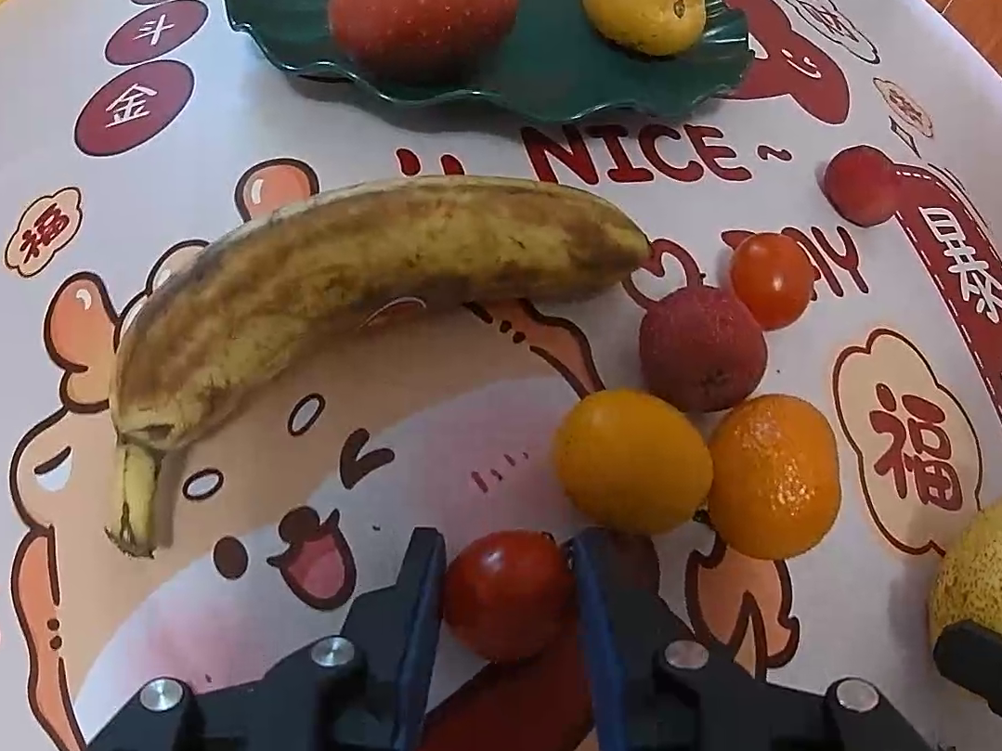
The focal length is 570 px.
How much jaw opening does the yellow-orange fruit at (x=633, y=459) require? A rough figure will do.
Best guess: 36 mm.
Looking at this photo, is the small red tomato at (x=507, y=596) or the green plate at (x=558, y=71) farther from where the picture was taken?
That would be the green plate.
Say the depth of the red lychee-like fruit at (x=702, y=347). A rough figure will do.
It's 131 mm away.
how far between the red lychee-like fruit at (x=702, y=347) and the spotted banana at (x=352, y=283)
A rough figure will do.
Roughly 83 mm in a straight line.
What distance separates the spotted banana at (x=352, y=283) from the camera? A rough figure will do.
Maybe 123 mm.
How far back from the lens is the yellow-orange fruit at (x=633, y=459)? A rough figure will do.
116 mm or so.
